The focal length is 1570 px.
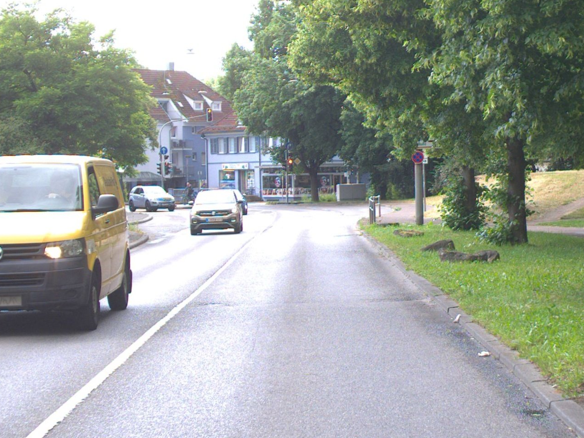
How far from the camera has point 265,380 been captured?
12.6 metres

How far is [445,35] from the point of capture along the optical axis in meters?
21.1

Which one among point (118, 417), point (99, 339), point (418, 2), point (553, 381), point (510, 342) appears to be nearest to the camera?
point (118, 417)

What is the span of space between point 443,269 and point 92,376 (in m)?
13.0

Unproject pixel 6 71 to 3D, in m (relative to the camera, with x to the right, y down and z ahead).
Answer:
(-8.99, -4.63, 49.54)

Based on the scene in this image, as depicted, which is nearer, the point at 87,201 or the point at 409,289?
the point at 87,201

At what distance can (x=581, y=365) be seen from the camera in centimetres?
1202

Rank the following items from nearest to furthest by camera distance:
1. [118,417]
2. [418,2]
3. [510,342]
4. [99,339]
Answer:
[118,417]
[510,342]
[99,339]
[418,2]

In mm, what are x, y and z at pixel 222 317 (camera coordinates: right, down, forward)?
(-824, 1166, 18641)

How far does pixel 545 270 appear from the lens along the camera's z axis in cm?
2356

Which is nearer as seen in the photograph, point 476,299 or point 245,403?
point 245,403

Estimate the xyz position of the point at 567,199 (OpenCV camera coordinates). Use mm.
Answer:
(10851, -778, 61590)

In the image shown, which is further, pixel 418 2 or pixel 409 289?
pixel 409 289

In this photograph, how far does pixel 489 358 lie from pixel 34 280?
5623 millimetres

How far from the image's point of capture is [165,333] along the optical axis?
16.7 m

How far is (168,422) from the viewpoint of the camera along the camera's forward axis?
10355 mm

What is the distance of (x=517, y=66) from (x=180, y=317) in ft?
16.2

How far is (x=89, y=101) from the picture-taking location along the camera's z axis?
49.3 m

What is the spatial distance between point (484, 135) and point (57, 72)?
19.2m

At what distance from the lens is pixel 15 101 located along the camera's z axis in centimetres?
5169

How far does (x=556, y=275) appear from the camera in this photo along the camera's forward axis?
75.3 feet

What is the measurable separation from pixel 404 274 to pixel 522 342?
12769mm

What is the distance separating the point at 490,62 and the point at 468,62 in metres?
0.49
